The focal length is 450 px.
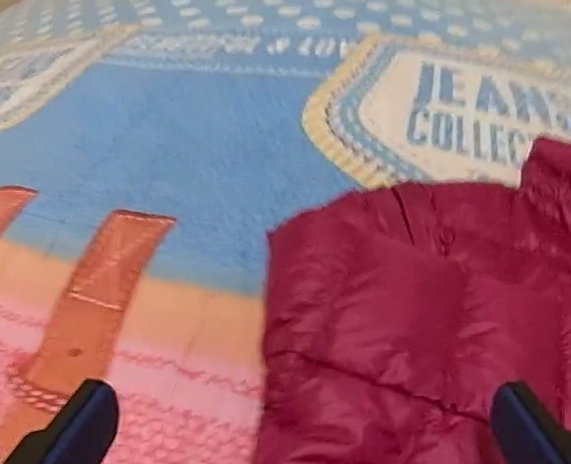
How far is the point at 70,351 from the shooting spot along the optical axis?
0.654ft

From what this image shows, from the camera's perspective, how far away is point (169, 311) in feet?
0.708

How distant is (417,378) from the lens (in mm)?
160

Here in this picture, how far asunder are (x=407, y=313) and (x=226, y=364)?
0.083 m

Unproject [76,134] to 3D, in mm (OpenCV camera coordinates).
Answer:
(-175, -83, 342)

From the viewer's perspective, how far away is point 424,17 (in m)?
0.516

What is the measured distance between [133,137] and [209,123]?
6.1cm

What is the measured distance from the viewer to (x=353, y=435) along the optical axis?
0.466 ft

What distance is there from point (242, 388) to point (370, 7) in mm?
529

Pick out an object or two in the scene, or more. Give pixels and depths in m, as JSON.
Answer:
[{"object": "bed", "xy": [167, 151], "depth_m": 0.314}]

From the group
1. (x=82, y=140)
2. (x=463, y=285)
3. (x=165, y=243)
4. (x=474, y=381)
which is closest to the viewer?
(x=474, y=381)

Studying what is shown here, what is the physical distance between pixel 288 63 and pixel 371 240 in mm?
269

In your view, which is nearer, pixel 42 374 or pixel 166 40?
pixel 42 374

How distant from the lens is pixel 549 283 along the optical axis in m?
0.194

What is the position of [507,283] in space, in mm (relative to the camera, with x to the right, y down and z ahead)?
(104, 23, 192)

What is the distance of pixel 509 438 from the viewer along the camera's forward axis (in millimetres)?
90

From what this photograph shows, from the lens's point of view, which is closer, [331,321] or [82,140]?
[331,321]

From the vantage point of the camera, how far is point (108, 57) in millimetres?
458
